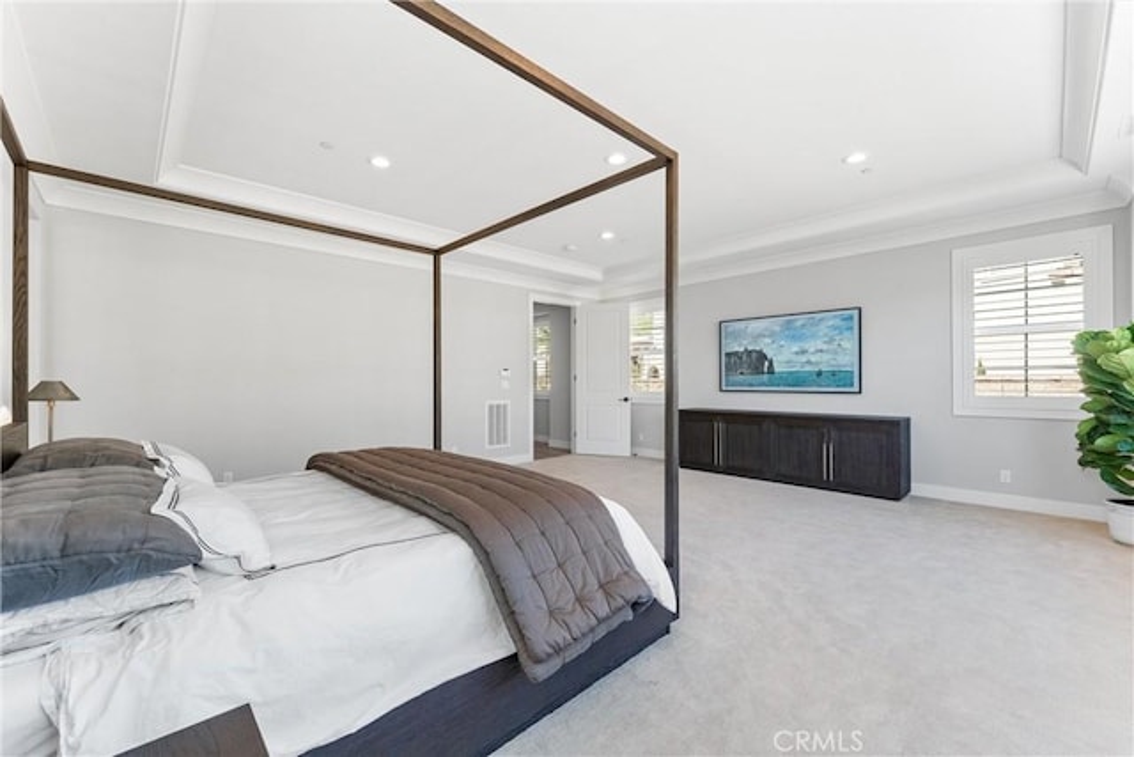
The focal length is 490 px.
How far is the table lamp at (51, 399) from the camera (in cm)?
272.1
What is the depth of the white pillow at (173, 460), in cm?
224.9
